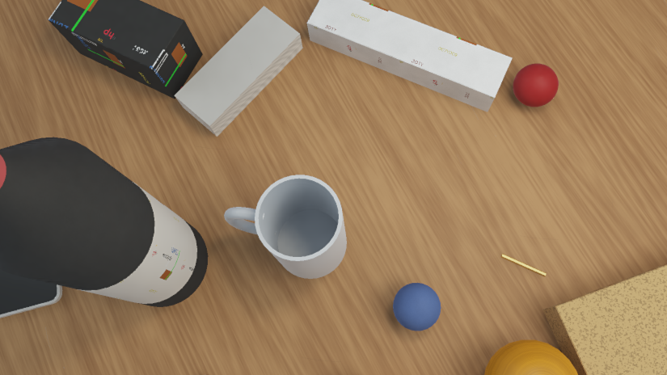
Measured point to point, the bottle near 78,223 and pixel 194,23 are 37 cm apart.
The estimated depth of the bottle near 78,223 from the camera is 34 cm.
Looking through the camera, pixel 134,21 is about 58 cm away.
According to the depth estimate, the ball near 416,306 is 52 cm from the camera.
